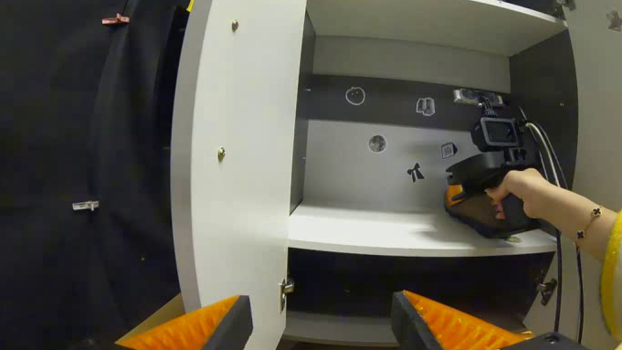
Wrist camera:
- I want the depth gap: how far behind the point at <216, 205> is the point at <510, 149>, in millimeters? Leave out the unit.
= 152
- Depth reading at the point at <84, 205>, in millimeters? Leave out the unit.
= 736
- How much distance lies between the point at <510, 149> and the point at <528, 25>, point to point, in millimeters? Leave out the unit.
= 312
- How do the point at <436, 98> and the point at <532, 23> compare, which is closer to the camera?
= point at <532, 23>
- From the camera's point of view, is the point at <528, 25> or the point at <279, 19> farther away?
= point at <528, 25>
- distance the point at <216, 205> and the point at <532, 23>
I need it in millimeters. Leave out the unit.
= 606
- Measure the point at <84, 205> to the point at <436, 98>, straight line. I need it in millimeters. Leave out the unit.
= 1083
